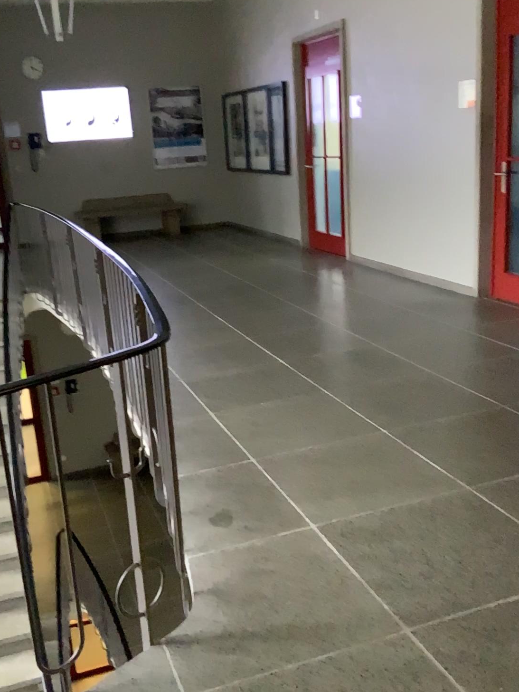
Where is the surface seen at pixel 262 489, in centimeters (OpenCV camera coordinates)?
(1, 61, 321)

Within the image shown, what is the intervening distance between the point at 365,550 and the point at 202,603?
0.63 metres

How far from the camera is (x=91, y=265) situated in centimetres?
475

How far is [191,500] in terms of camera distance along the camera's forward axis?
10.4 ft

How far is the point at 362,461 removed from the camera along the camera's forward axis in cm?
341

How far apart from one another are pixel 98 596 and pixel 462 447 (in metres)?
1.94

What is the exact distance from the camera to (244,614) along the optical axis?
2.38 meters

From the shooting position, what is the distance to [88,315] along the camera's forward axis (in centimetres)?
446

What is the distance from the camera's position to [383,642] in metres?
2.22

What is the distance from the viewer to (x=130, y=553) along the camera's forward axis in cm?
227

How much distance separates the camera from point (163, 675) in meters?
2.13

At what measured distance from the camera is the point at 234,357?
4.99 m

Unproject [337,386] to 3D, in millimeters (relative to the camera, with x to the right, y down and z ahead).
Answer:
(448, 233, 4367)

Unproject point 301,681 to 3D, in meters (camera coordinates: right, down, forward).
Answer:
(0.11, 0.92, 2.08)
